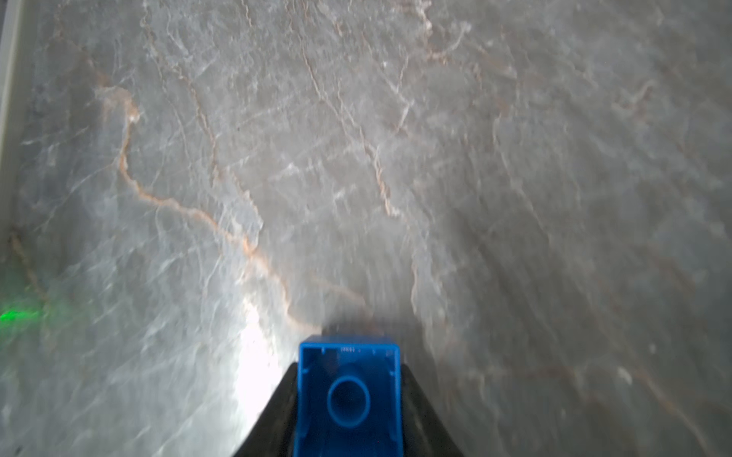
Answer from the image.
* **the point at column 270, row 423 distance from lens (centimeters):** 6.6
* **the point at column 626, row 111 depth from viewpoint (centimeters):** 11.2
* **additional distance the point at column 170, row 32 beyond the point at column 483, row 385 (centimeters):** 4.6
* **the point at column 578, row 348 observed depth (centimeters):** 9.4
